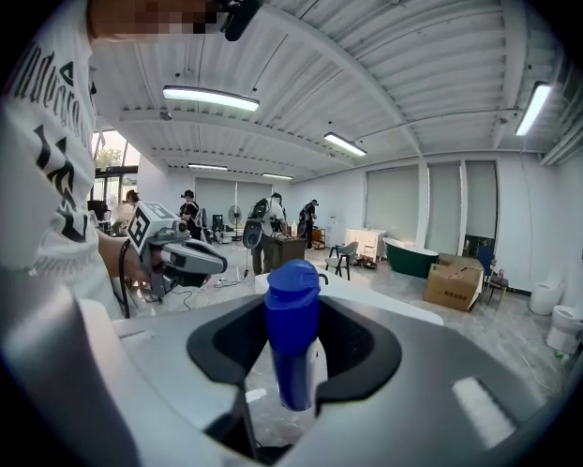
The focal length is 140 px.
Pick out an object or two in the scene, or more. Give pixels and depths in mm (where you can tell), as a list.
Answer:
- bottle (293, 338)
- table (278, 248): 2470 mm

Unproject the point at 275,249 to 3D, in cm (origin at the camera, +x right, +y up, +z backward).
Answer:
(-29.1, -29.2, -248.1)

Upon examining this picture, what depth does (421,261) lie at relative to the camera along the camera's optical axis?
229.4 centimetres

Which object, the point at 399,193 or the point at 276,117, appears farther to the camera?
the point at 399,193

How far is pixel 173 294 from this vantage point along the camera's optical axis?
5.688 feet

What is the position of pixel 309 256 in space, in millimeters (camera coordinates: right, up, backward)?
(536, -678, -4090)

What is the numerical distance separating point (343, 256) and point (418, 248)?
2.208 meters

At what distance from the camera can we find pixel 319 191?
5534mm

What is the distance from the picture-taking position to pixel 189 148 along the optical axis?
10.338ft

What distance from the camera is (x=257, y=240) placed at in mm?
2151

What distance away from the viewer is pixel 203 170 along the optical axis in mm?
4525

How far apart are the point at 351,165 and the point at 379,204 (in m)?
1.459

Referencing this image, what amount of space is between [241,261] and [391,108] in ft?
13.873

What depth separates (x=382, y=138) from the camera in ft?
7.766

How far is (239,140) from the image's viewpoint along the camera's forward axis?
2.995m

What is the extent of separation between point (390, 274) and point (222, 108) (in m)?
4.610

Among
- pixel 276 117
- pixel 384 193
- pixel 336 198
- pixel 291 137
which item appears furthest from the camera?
pixel 336 198

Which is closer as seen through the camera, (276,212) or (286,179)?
(276,212)
